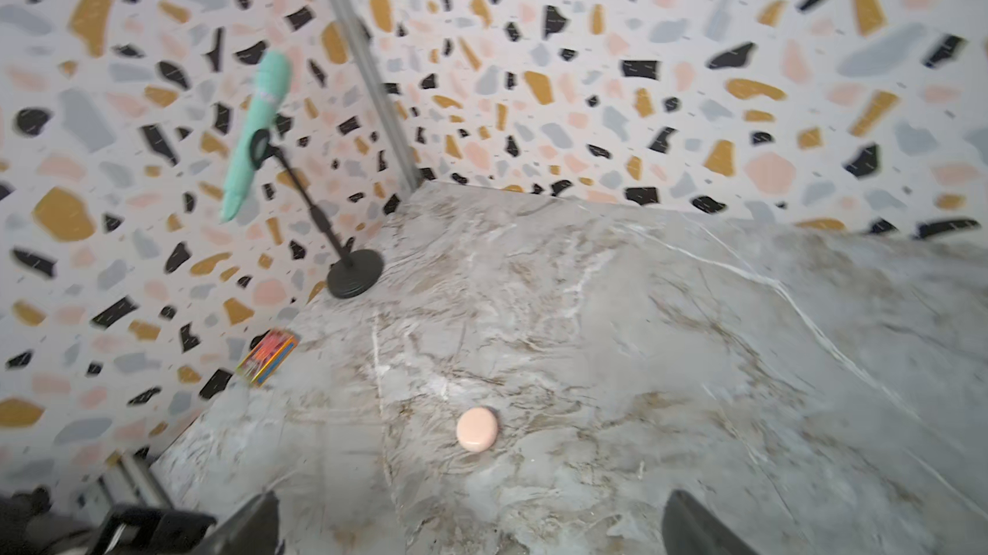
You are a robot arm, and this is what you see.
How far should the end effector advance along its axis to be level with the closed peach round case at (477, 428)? 27.9 centimetres
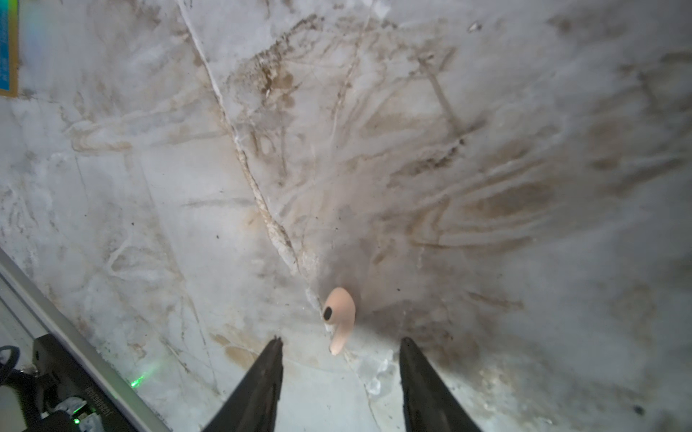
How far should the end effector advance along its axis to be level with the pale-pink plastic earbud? 2.0 centimetres
